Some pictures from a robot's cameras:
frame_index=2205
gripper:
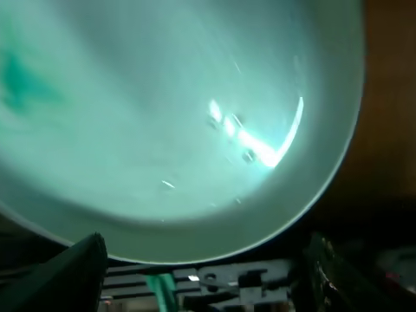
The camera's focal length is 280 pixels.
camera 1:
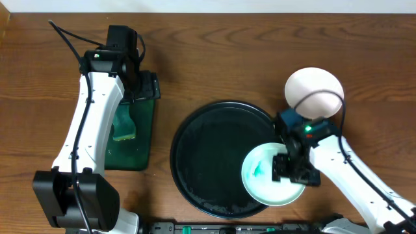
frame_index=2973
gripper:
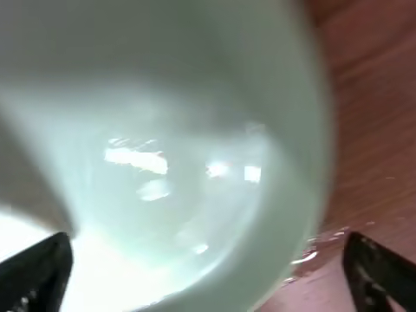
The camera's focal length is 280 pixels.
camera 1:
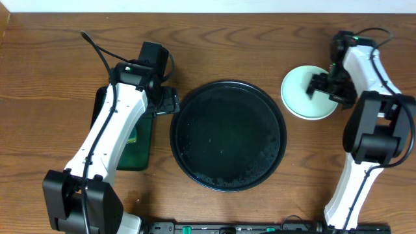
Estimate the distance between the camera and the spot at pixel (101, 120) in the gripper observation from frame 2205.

136 mm

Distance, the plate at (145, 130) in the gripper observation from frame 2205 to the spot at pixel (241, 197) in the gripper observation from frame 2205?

67 mm

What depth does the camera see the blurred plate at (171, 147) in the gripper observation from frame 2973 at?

96 mm

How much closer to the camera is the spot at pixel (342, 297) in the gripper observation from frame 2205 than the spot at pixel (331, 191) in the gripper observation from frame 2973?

58 mm

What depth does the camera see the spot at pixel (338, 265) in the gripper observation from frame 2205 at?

74 mm

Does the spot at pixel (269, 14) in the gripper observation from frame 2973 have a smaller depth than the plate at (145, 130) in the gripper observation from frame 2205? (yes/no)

yes

